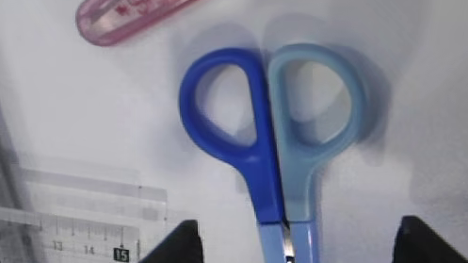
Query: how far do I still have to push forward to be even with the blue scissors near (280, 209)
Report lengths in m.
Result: About 0.021 m
